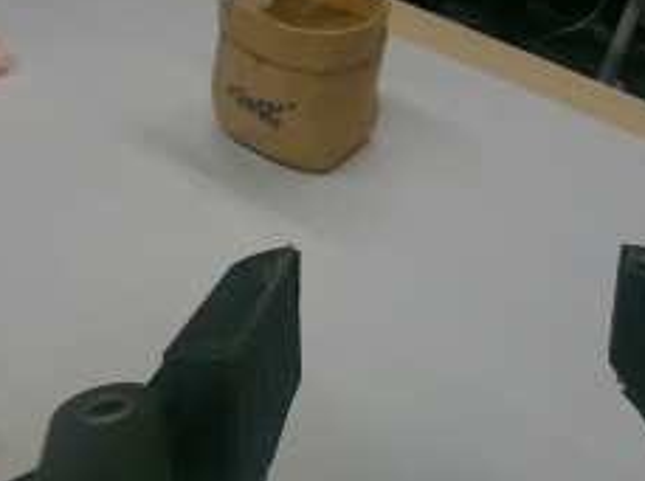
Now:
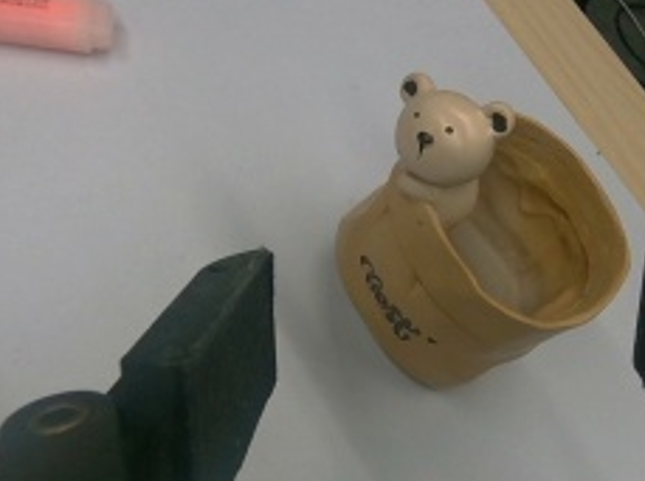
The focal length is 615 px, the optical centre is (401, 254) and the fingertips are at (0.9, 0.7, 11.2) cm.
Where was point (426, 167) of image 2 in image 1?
out of view
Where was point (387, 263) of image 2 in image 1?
[241, 70]
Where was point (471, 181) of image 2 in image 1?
out of view
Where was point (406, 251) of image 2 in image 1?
[246, 46]
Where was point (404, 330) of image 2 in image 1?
[274, 116]
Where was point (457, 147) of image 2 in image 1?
out of view
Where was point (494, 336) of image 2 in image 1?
[324, 66]
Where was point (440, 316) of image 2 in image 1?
[289, 75]
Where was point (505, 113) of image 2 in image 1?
out of view
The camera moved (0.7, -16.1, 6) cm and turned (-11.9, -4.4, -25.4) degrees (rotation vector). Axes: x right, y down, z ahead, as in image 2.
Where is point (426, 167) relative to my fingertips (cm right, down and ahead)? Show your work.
Same point in image 1: out of view, so can't triangulate
Depth by eye ≈ 16.6 cm
Right of the camera = (x − centre x) × depth / focal length = (426 − 401) × 16.6 / 615 = 0.7 cm
Down from the camera = (y − centre y) × depth / focal length = (167 − 254) × 16.6 / 615 = -2.3 cm
Offset = (right, down, depth) − fingertips = (0.7, -2.3, 16.6) − (0.9, 0.7, 11.2) = (-0.2, -3.0, 5.4) cm
Between the fingers? no
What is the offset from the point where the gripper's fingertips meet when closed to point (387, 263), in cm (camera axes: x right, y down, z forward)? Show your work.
Same point in image 1: (241, 70)
Lens distortion: small
With the camera's turn undone = (241, 70) rotated by (11.9, 4.4, 25.4) degrees = (407, -120)
Parallax in y = -120 − 263 = -383 px
Pixels from centre = -120 − 254 = -374 px
Depth = (focal length × move down − pixels from centre × move ahead) / parallax = (615 × (-16.1) − (-374) × 6) / (-383) = (-9901.5 − (-2244)) / (-383) = -7657.5 / (-383) = 20.0 cm
Right of the camera = (x − centre x) × depth / focal length = (387 − 401) × 20.0 / 615 = -0.5 cm
Down from the camera = (y − centre y) × depth / focal length = (263 − 254) × 20.0 / 615 = 0.3 cm
Offset = (right, down, depth) − fingertips = (-0.5, 0.3, 20.0) − (0.9, 0.7, 11.2) = (-1.4, -0.4, 8.8) cm
Between the fingers? no
